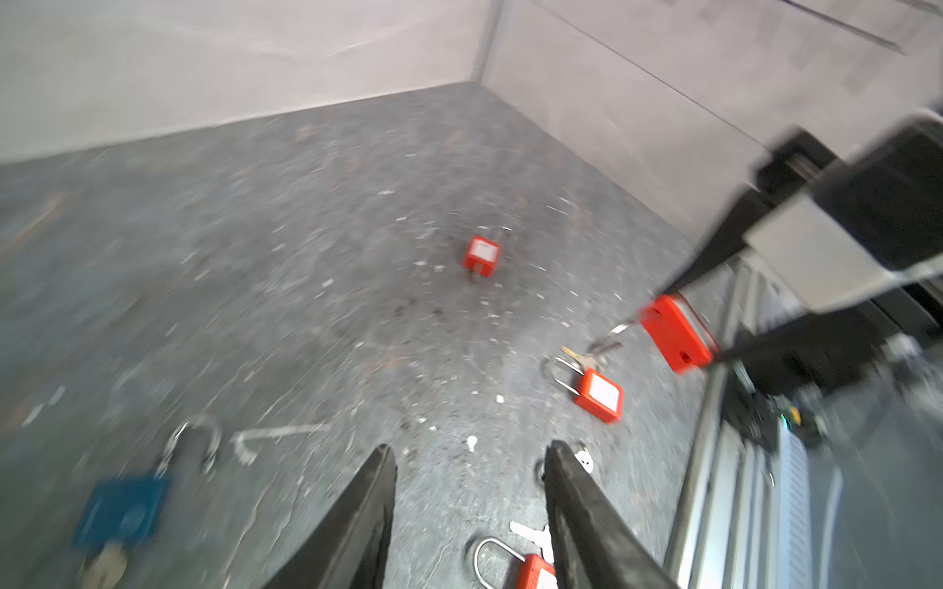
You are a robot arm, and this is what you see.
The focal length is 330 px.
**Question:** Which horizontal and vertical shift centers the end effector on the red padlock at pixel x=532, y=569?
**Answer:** 4.8 cm right and 20.4 cm down

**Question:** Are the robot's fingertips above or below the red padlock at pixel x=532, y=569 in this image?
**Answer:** above

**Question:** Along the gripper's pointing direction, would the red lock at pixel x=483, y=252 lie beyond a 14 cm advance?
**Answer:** yes

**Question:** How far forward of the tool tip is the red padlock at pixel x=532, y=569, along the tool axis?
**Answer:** 6.8 cm

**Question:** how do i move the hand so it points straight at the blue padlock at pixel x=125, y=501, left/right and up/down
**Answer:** 21.7 cm left and 12.5 cm down

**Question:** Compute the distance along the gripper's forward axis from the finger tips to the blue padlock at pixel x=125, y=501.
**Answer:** 7.0 cm

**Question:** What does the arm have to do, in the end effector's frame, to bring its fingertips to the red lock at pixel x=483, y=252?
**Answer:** 2.1 cm right, 7.7 cm down and 34.0 cm forward

